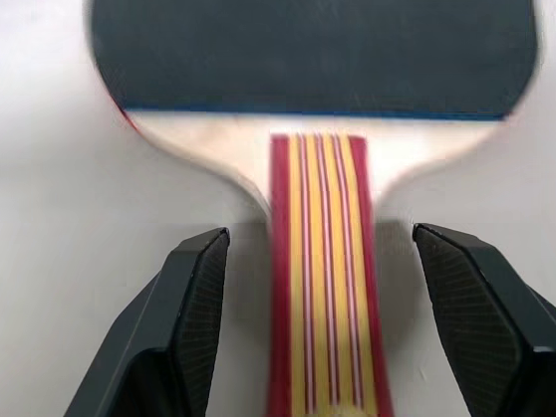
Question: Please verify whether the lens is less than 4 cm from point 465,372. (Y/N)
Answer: N.

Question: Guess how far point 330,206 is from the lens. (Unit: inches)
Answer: The depth is 3.9 in.

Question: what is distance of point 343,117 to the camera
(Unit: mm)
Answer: 115 mm from the camera.

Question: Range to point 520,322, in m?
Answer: 0.063 m from the camera.

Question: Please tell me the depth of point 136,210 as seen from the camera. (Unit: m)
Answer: Looks like 0.119 m.

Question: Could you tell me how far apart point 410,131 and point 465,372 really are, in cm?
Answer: Roughly 6.8 cm in a straight line.

